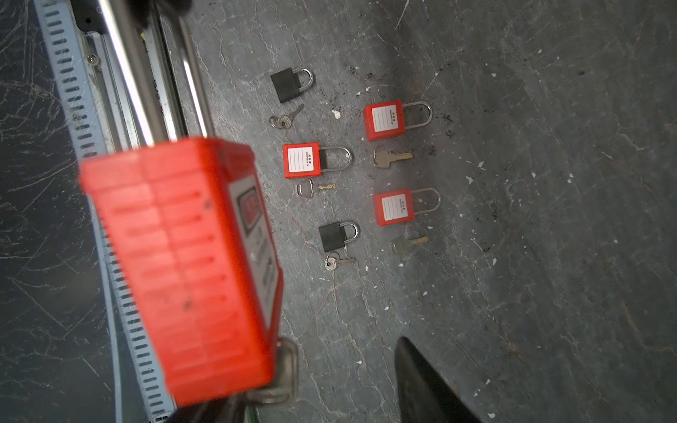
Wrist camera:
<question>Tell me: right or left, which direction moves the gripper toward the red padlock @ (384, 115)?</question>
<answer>right</answer>
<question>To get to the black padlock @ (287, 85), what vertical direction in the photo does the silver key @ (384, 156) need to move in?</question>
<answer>up</answer>
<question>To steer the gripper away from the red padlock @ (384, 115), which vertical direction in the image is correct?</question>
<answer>down</answer>
